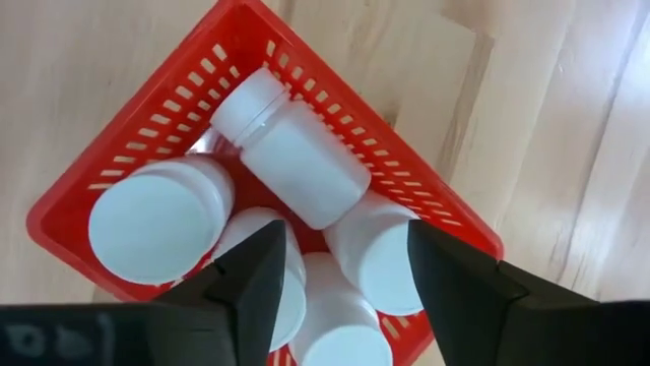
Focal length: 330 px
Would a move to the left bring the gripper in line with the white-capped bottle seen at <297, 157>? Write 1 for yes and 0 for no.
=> 1
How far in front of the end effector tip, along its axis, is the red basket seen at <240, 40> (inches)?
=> 1.7
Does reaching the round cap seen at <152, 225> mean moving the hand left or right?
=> left
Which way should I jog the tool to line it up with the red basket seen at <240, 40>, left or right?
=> left
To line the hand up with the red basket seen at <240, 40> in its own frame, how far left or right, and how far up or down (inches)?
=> left: 1.7, up: 2.5
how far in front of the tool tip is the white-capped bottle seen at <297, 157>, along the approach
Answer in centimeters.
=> 2.9
